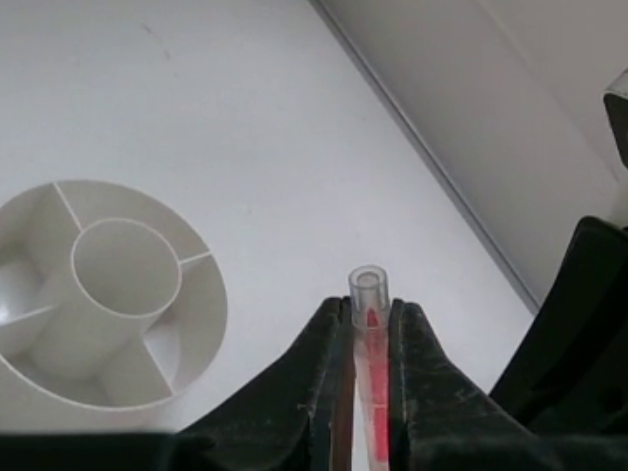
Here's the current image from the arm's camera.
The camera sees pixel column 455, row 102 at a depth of 87.0 centimetres.
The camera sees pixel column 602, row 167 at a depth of 77.3 centimetres.
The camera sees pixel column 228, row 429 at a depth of 8.0 centimetres.
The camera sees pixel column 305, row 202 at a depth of 67.8 centimetres.
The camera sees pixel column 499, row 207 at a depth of 87.0 centimetres.
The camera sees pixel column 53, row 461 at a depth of 3.6 centimetres.
